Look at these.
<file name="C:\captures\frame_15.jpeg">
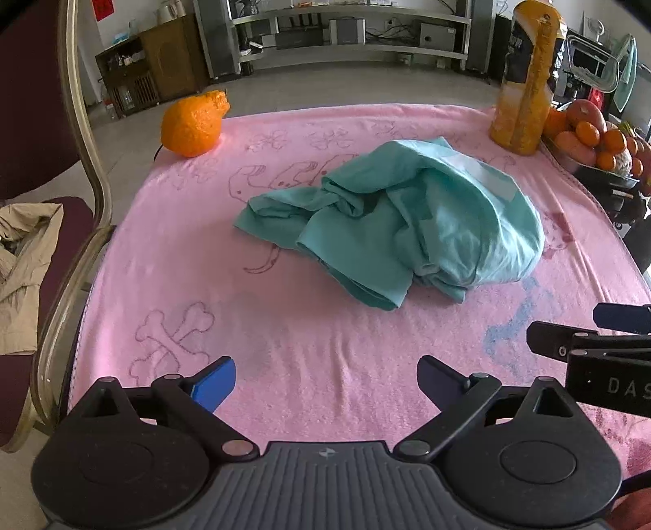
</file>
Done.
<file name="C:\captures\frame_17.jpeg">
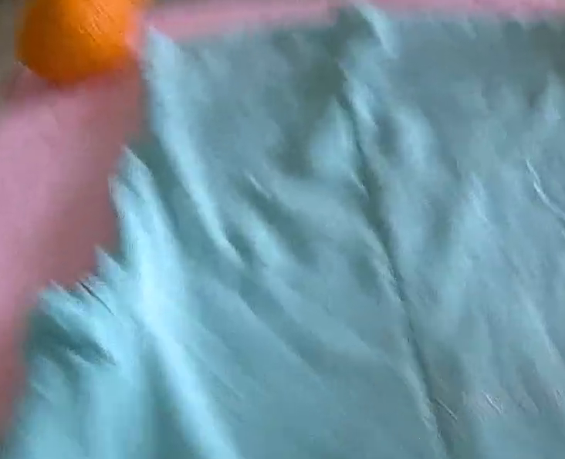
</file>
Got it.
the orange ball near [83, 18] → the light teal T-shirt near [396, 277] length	30 cm
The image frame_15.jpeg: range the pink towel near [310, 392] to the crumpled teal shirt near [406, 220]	15 cm
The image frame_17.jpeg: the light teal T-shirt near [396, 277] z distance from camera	27 cm
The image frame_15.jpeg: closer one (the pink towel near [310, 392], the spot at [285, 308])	The pink towel near [310, 392]
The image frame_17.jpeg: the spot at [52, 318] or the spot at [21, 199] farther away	The spot at [21, 199]
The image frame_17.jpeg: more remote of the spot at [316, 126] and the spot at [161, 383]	The spot at [316, 126]
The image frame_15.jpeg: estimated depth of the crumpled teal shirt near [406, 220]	23 cm
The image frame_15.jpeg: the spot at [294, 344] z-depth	23 cm
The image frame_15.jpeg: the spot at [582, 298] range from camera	23 cm
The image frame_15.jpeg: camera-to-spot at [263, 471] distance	5 cm
